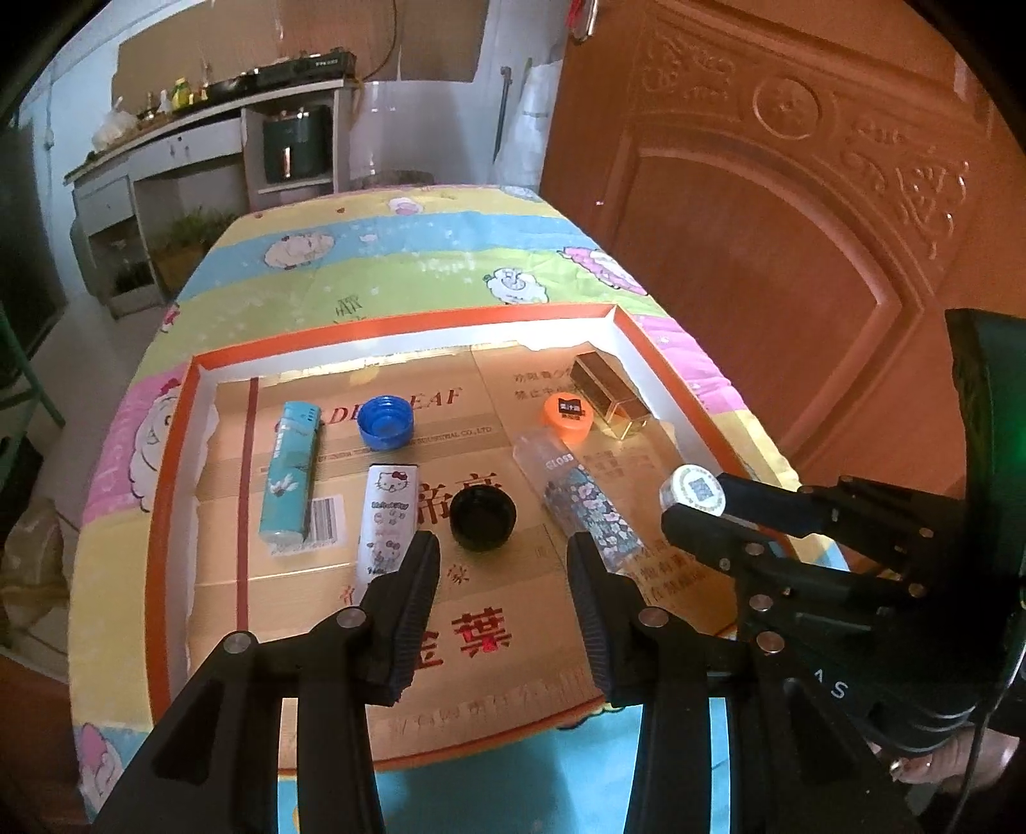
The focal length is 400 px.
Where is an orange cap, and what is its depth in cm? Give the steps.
Location: (568, 412)
Opposite edges: (550, 396), (587, 433)
Apparent size = sqrt((587 - 550)^2 + (433 - 396)^2) = 52 px
Physical size: about 3.0 cm
Depth = focal length * physical size / apparent size = 400 * 3.0 / 52 = 23.1 cm
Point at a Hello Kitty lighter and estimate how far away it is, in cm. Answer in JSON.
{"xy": [286, 493], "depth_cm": 16.5}
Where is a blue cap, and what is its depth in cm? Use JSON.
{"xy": [383, 418], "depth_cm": 20.7}
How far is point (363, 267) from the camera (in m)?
0.332
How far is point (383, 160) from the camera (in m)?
1.392
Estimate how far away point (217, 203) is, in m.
1.076
